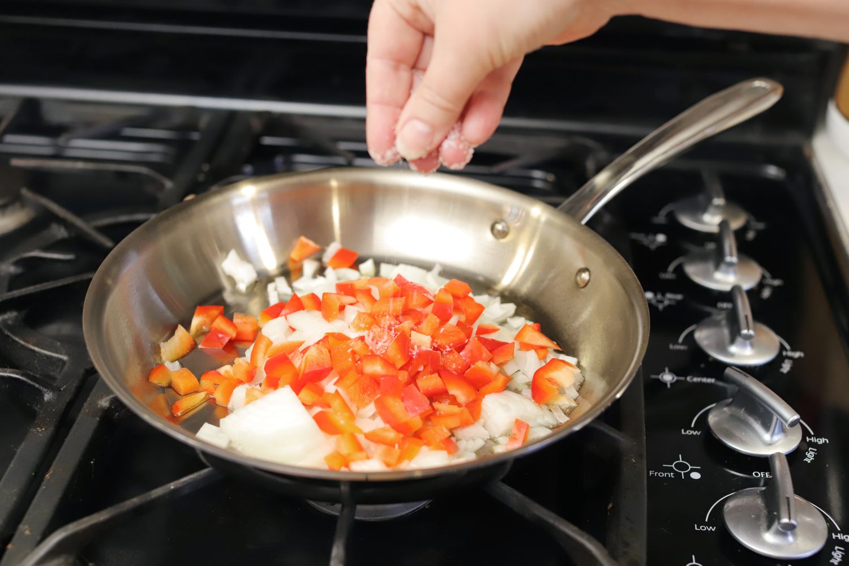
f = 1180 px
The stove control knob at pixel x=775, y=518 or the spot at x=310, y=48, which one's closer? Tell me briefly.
That would be the stove control knob at pixel x=775, y=518.
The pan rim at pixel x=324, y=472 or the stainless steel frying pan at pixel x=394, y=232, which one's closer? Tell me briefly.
That would be the pan rim.
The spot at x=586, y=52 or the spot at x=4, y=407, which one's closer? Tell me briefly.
That would be the spot at x=4, y=407.
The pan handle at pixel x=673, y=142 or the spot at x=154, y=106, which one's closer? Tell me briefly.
That would be the pan handle at pixel x=673, y=142.
